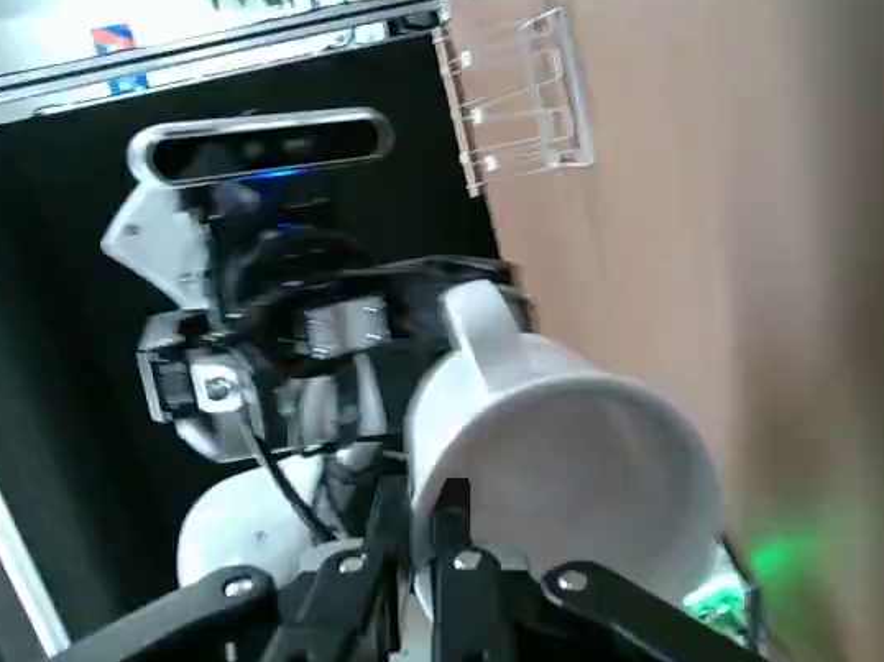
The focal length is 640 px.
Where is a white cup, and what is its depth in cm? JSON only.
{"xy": [584, 468], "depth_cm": 18.4}
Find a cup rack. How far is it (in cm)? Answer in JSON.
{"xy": [524, 125], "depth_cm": 113.8}
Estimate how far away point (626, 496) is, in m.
0.175
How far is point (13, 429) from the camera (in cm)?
130.8
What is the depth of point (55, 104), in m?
1.276
